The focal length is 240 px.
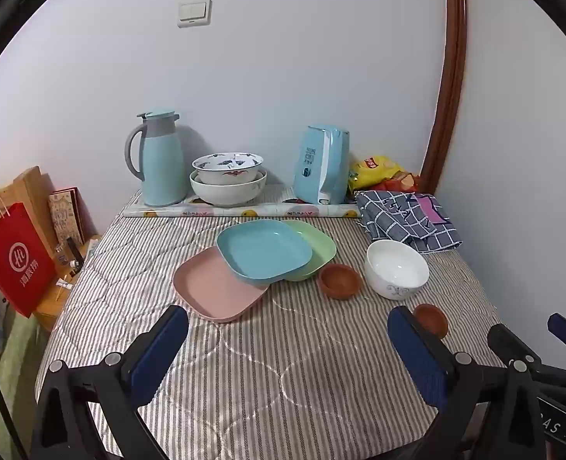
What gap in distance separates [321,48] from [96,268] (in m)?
0.76

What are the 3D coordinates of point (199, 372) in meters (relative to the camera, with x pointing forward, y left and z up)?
(0.251, 0.108, -0.180)

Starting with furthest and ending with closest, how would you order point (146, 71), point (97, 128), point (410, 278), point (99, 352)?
point (97, 128)
point (146, 71)
point (410, 278)
point (99, 352)

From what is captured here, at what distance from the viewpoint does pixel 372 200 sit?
0.53 m

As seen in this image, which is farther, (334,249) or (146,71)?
(146,71)

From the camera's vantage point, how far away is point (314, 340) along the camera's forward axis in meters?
0.31

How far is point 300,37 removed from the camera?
1.600 feet

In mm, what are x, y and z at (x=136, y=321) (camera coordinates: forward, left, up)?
(295, 225, -137)

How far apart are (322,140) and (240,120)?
0.24m

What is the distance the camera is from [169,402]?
0.21 metres

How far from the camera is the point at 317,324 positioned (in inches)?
12.98

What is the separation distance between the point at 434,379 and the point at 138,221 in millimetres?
606

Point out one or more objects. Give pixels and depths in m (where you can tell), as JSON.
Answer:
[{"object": "green plate", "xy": [316, 249]}, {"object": "white bowl", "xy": [396, 269], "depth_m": 0.408}, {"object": "flask", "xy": [159, 160], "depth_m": 0.501}, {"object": "brown bowl", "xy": [339, 280], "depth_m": 0.394}, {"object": "kettle", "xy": [322, 166], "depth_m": 0.545}, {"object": "pink plate", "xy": [211, 288], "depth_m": 0.366}]

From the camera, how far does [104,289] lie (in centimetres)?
33.3

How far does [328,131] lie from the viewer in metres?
0.49

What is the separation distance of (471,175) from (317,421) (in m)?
0.75

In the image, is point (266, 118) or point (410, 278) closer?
point (410, 278)

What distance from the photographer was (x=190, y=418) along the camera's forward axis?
19.8cm
